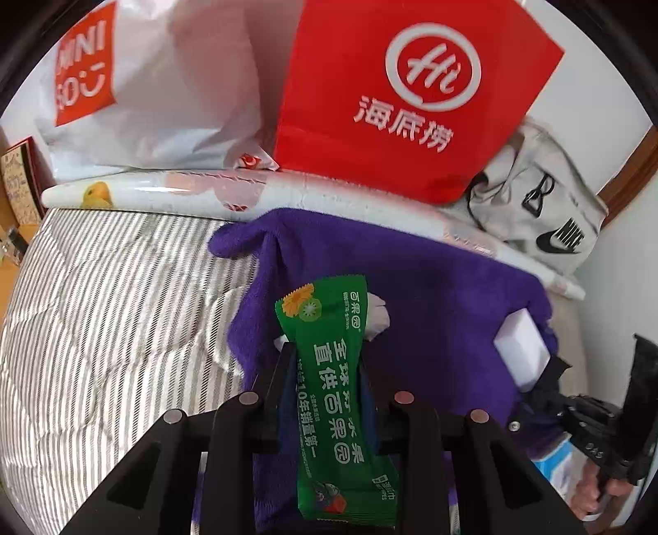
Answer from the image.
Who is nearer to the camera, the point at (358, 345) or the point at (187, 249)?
It's the point at (358, 345).
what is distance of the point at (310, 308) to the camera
11.7 cm or so.
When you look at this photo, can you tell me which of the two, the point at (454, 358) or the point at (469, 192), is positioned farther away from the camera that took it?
I'd go with the point at (469, 192).
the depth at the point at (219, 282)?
It's about 17.7 cm away.
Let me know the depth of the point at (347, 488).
Approximately 8.0 cm.
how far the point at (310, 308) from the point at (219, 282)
About 9.5 cm.
